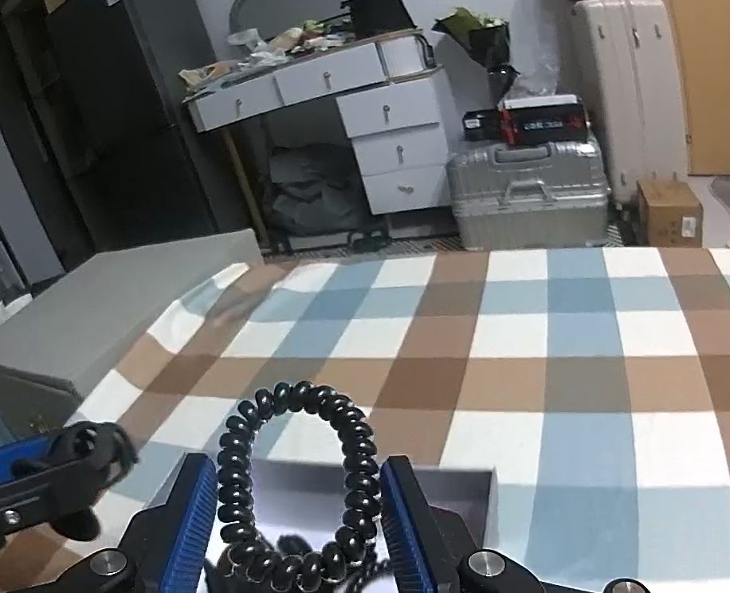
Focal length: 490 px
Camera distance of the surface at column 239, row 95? 1.71 m.
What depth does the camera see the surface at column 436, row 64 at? 1.69 m.
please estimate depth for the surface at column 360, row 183 1.95 m.
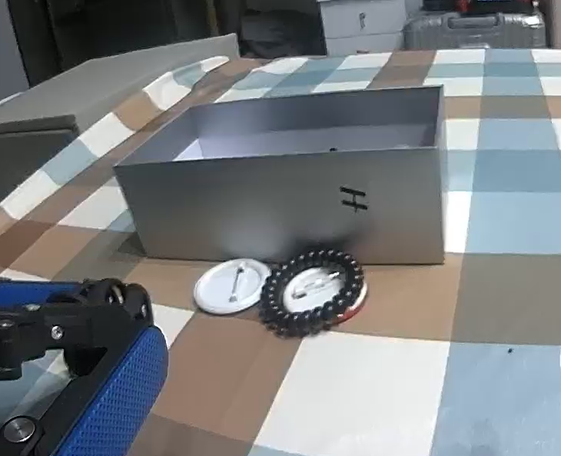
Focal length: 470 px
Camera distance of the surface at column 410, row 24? 1.41 m.
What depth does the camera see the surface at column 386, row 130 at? 0.30 m.
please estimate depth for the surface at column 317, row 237 0.24 m.
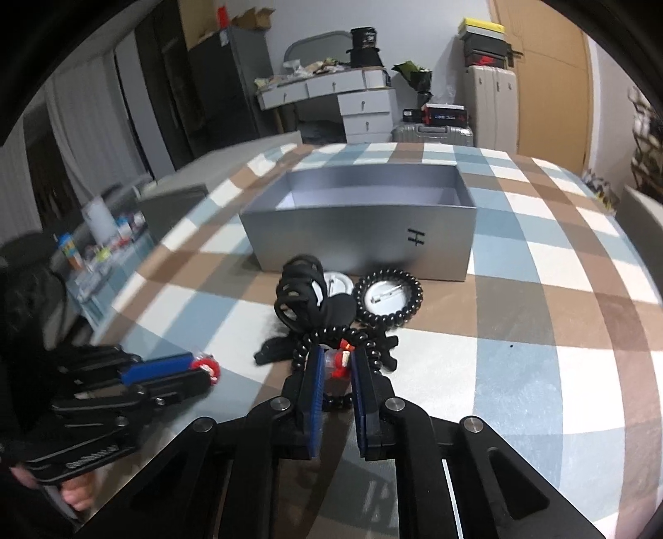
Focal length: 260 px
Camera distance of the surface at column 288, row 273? 0.15 m.
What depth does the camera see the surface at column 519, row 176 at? 0.33 m.
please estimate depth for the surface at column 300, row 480 0.10 m.
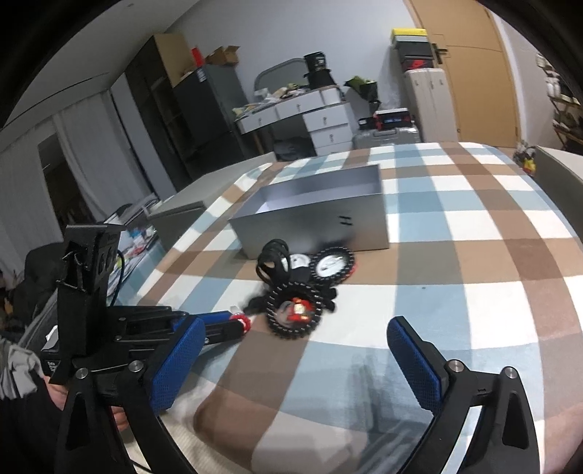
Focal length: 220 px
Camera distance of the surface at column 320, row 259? 0.24 m.
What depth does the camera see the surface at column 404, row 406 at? 0.10 m.
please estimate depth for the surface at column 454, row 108 1.34 m.
